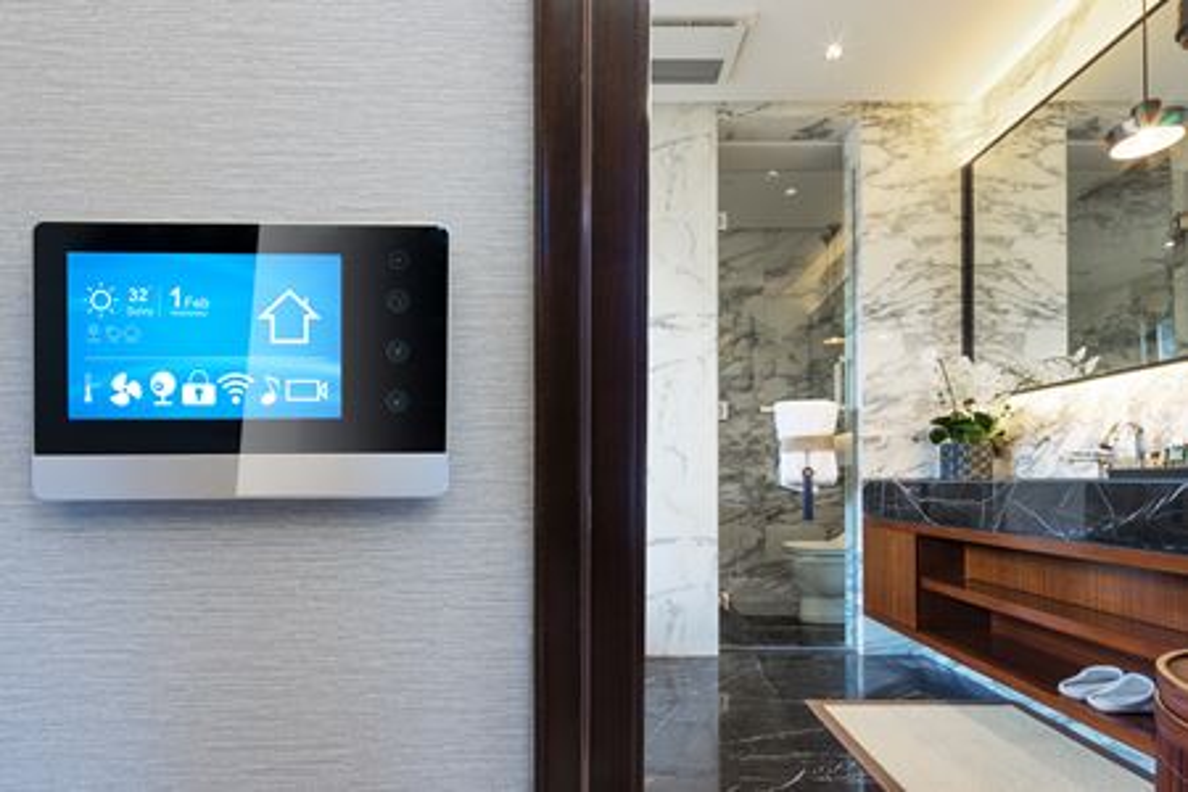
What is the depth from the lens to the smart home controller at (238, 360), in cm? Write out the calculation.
Edges: (33, 360), (448, 360)
Real size across the line of sight ≈ 23.9 cm
Size in pixels = 448 - 33 = 415 px
Focal length ≈ 560 px
Depth = focal length × real size / size in pixels = 560 × 23.9 / 415 = 32.3 cm
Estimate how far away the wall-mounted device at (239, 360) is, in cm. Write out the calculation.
Edges: (33, 360), (447, 360)
Real size across the line of sight ≈ 23.9 cm
Size in pixels = 447 - 33 = 414 px
Depth = focal length × real size / size in pixels = 560 × 23.9 / 414 = 32.3 cm
